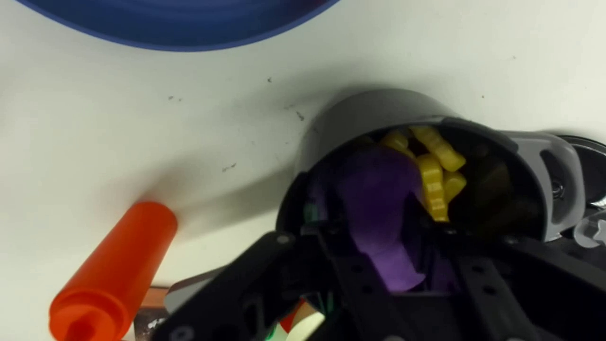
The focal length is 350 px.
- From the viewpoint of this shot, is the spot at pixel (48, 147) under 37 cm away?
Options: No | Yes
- Yes
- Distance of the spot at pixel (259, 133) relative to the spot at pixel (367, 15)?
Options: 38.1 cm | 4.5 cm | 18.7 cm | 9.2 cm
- 9.2 cm
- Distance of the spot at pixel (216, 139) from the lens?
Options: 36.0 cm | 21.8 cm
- 21.8 cm
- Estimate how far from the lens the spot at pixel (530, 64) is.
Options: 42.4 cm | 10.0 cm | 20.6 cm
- 20.6 cm
